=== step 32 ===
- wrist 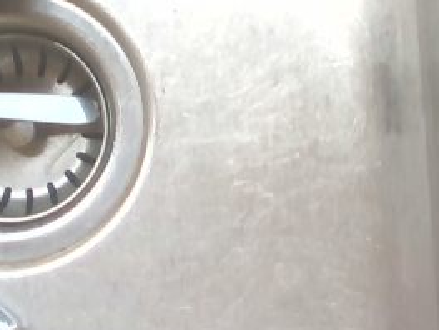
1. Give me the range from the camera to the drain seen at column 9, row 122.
About 15.5 inches
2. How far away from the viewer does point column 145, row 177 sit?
About 15.4 inches
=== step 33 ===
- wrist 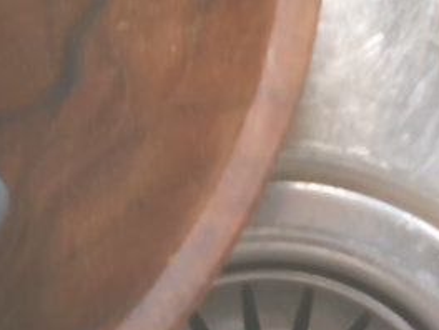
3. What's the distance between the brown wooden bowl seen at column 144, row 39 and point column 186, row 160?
About 1.2 inches
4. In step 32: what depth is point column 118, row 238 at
About 15.4 inches
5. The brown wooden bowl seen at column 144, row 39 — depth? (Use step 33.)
About 6.5 inches
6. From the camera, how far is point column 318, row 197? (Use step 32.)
About 15.3 inches
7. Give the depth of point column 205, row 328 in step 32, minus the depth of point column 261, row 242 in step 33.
8.7 inches
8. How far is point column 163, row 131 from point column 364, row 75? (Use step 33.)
About 1.4 inches
